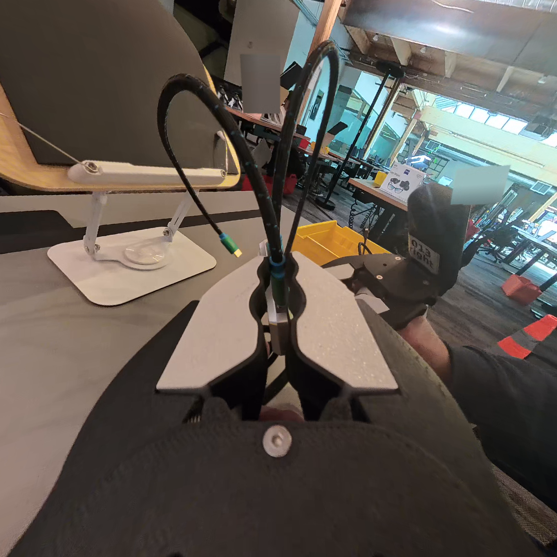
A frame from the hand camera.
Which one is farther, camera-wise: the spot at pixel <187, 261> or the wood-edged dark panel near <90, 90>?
spot at pixel <187, 261>

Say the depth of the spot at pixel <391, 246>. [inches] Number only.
87.4

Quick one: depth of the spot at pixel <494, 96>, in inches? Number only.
180.5

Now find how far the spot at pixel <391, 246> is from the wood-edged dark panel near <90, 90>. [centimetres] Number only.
234.2

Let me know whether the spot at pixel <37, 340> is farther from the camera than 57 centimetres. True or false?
false

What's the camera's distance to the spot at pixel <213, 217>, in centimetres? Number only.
65.7

